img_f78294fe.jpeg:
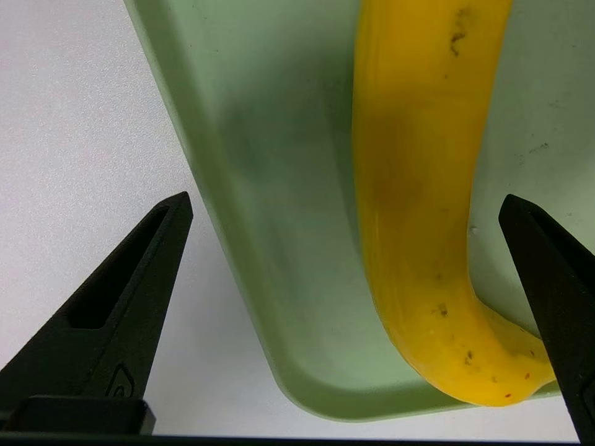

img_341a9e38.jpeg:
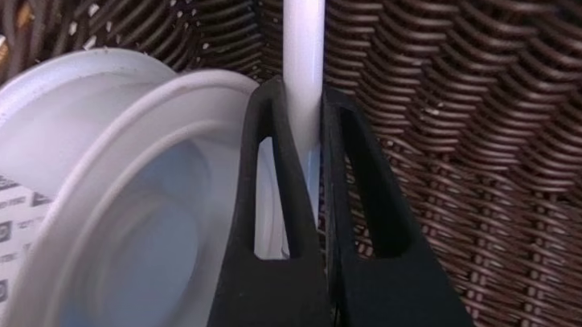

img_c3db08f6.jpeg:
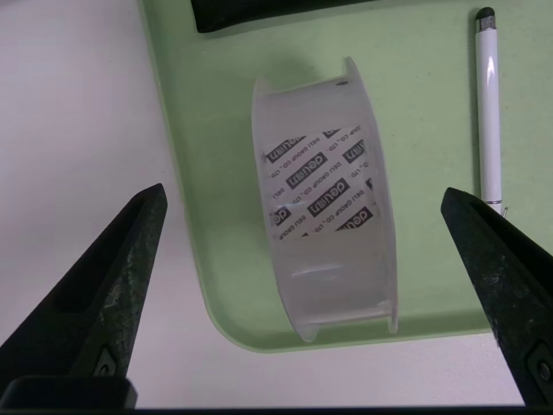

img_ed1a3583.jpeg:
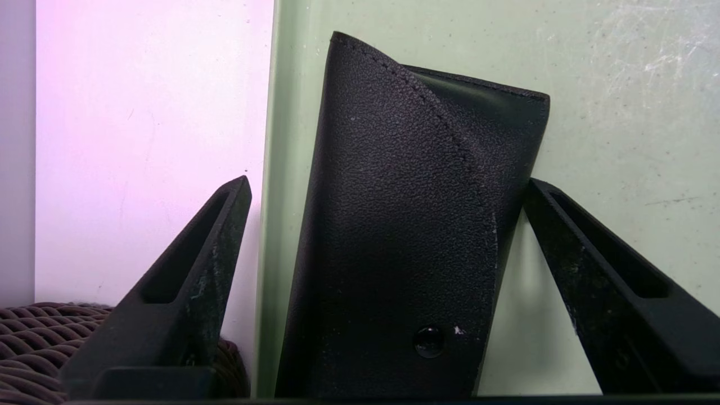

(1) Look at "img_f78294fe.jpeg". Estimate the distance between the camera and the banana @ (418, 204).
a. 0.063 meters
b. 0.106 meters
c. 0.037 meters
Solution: b. 0.106 meters
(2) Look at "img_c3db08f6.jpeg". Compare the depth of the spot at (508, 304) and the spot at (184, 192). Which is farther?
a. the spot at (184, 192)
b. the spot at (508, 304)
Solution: a. the spot at (184, 192)
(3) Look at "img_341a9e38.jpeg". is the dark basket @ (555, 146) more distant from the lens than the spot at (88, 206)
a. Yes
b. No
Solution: a. Yes
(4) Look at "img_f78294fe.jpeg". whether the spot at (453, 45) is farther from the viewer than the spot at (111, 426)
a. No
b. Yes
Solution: b. Yes
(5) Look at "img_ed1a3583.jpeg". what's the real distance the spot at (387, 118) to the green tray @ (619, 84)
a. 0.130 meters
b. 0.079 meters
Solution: b. 0.079 meters
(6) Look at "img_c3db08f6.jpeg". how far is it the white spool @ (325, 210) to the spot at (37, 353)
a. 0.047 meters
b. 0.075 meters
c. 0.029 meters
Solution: b. 0.075 meters
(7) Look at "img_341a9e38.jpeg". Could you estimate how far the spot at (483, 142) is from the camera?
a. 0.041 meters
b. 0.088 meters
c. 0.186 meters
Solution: c. 0.186 meters
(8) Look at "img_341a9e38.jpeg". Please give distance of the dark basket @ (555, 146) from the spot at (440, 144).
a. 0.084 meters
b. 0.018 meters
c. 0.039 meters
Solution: c. 0.039 meters
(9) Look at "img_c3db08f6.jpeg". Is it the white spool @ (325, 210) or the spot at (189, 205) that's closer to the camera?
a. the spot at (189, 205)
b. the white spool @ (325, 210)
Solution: b. the white spool @ (325, 210)
